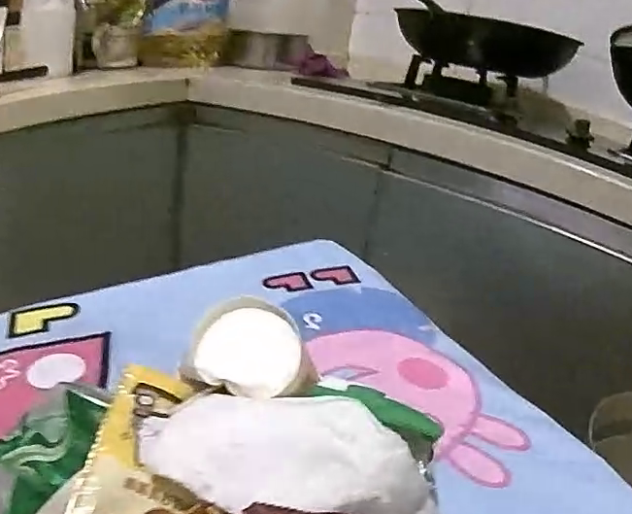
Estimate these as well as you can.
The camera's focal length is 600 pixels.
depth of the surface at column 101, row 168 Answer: 0.880m
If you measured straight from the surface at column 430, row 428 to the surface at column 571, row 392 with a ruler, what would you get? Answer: 0.517m
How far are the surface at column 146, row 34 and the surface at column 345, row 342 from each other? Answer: 0.938m
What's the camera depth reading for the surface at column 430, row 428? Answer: 0.241m
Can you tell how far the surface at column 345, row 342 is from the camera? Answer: 0.423m
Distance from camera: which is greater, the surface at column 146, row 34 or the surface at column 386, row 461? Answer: the surface at column 146, row 34
